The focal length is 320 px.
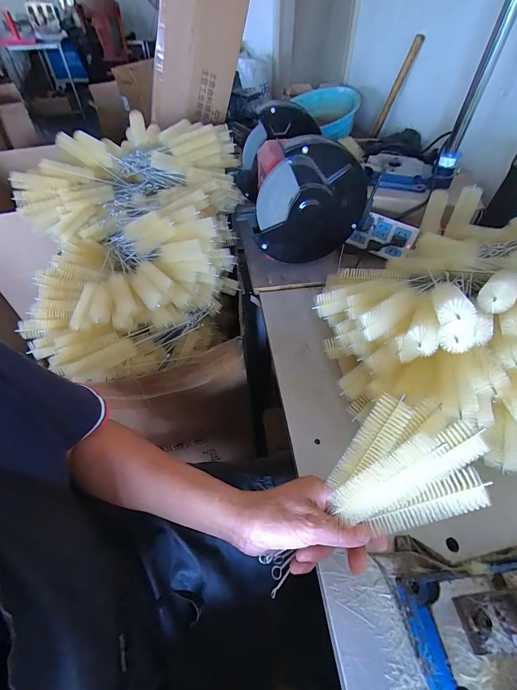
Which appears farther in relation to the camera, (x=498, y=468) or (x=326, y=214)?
(x=326, y=214)

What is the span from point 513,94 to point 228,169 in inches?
25.44

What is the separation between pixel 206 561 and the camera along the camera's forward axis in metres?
0.453

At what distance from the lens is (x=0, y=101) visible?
190.1 cm

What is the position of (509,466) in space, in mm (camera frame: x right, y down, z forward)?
(281, 136, 361)

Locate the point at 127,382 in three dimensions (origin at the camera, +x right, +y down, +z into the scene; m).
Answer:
(-0.232, 0.066, 0.571)

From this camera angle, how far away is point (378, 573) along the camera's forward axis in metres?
0.347

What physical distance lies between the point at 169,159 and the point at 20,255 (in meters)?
0.645

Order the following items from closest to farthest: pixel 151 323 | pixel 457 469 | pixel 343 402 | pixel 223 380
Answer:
pixel 457 469, pixel 343 402, pixel 151 323, pixel 223 380

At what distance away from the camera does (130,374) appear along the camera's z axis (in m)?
0.580

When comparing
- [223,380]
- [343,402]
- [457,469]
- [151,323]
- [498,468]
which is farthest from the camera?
[223,380]

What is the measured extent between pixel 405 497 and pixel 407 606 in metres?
0.113

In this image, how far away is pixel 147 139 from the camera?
2.817 ft

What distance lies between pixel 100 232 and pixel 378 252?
2.086 feet

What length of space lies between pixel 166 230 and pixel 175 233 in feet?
0.064

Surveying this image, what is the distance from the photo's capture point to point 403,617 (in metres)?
0.323

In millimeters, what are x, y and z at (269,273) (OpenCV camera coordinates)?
(25, -156, 707)

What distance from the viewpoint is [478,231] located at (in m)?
0.593

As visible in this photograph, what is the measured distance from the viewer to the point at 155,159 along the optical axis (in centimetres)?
75.5

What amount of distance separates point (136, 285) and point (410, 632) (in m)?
0.625

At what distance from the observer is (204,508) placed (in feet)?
1.066

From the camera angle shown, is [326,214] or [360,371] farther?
[326,214]
